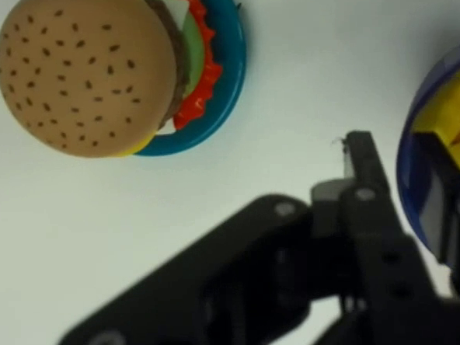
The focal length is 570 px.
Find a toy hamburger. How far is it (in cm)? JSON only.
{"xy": [107, 69], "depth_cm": 18.9}
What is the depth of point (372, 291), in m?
0.089
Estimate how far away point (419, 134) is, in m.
0.168
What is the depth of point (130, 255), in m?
0.289
